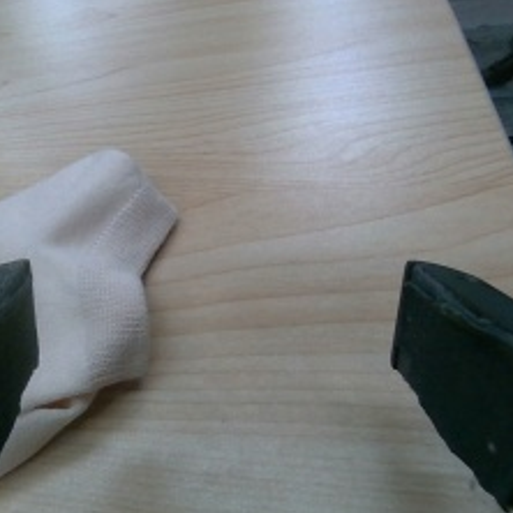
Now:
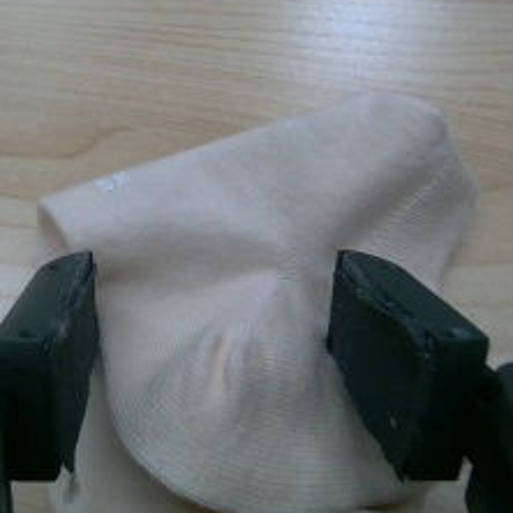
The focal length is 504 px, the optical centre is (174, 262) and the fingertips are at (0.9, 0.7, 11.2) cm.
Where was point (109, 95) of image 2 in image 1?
out of view
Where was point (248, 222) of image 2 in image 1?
[10, 243]
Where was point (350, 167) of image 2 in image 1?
[76, 196]
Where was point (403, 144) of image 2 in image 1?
[108, 177]
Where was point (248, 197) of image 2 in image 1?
[12, 227]
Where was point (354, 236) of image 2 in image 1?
[79, 240]
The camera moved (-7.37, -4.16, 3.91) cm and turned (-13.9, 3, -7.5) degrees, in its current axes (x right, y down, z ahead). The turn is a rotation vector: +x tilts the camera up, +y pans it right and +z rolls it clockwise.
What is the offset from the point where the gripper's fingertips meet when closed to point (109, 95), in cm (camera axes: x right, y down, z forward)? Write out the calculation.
In image 1: out of view, so can't triangulate
Depth by eye ≈ 15.0 cm
Right of the camera = (x - centre x) × depth / focal length = (109 - 174) × 15.0 / 504 = -1.9 cm
Down from the camera = (y - centre y) × depth / focal length = (95 - 262) × 15.0 / 504 = -5.0 cm
From the fingertips = (right, down, depth) - fingertips = (-1.9, -5.0, 15.0) - (0.9, 0.7, 11.2) = (-2.8, -5.7, 3.8) cm
Between the fingers? no
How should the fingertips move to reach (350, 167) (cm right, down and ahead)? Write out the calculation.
In image 1: (76, 196)
Lens distortion: small
With the camera's turn undone = (76, 196) rotated by (13.9, -3, 7.5) degrees = (59, 48)
Parallax in x = 59 - 350 = -291 px
Pixels from centre = 59 - 174 = -115 px
Depth = (focal length × move right - pixels from centre × move ahead) / parallax = (504 × (-7.37) - (-115) × 3.91) / (-291) = (-3714.48 - (-449.65)) / (-291) = -3264.83 / (-291) = 11.2 cm
Right of the camera = (x - centre x) × depth / focal length = (350 - 174) × 11.2 / 504 = 3.9 cm
Down from the camera = (y - centre y) × depth / focal length = (167 - 262) × 11.2 / 504 = -2.1 cm
From the fingertips = (right, down, depth) - fingertips = (3.9, -2.1, 11.2) - (0.9, 0.7, 11.2) = (3.0, -2.8, 0.0) cm
Between the fingers? no
